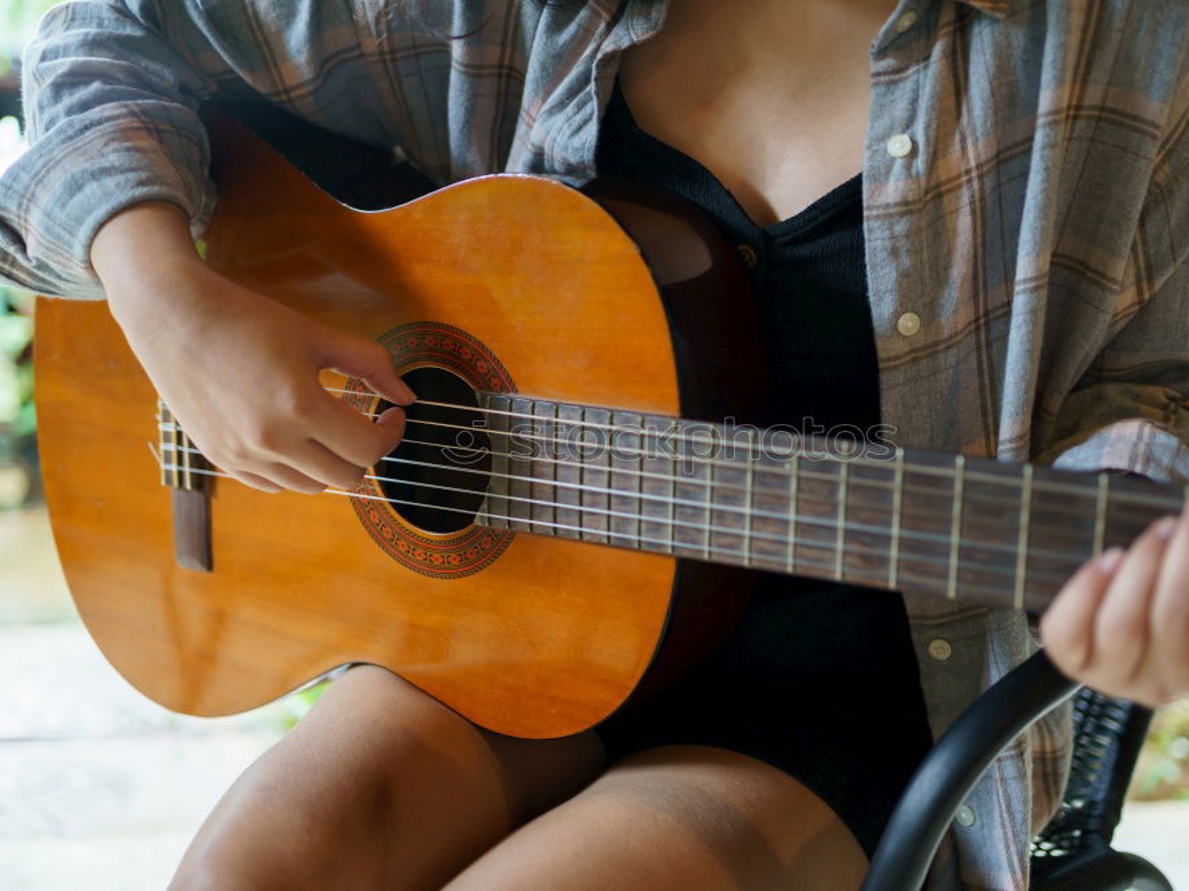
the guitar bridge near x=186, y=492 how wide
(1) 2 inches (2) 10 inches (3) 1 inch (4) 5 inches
3
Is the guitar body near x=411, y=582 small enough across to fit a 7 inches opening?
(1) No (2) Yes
1
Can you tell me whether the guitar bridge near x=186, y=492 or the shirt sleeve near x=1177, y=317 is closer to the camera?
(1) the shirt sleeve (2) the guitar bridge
1
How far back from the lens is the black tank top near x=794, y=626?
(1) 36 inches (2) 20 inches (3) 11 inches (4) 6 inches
1
